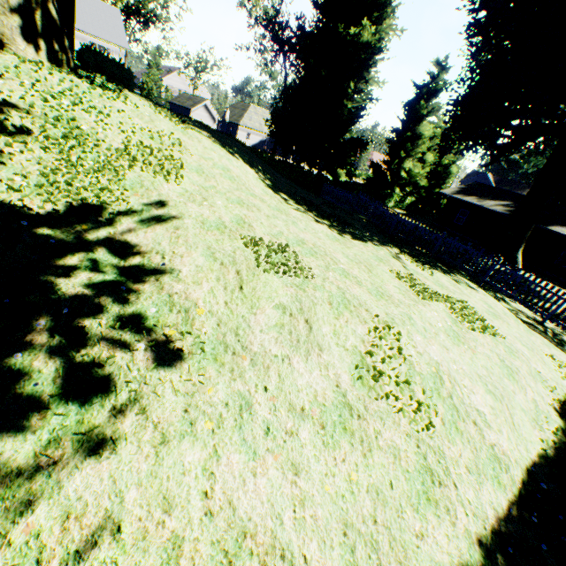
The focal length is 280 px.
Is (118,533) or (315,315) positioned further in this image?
(315,315)

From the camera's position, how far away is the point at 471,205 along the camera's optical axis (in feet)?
101

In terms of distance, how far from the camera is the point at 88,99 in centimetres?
741

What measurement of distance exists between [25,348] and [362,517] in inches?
167

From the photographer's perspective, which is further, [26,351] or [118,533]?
[26,351]

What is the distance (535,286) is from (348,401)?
11524 mm

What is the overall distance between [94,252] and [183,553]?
157 inches

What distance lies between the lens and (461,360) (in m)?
5.66

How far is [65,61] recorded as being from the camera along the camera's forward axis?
8.41 meters

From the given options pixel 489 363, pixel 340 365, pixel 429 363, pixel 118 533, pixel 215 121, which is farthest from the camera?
pixel 215 121

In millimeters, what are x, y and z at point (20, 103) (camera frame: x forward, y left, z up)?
(5840, 5411, 3714)

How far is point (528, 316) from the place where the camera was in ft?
39.8

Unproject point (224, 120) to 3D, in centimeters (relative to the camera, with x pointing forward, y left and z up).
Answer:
(5916, 1229, 3392)

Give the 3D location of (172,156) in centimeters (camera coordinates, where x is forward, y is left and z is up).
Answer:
(748, 291, 333)

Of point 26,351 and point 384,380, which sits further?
point 384,380

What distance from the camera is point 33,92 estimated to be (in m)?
6.37

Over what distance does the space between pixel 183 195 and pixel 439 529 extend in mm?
7202

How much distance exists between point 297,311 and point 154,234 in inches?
113

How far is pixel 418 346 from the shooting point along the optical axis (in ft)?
17.1

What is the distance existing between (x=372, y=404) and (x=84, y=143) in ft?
24.2

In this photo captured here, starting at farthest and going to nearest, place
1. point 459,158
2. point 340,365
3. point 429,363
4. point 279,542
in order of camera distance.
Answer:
point 459,158, point 429,363, point 340,365, point 279,542

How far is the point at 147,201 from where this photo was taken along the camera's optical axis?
560cm

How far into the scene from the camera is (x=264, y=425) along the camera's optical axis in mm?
3426
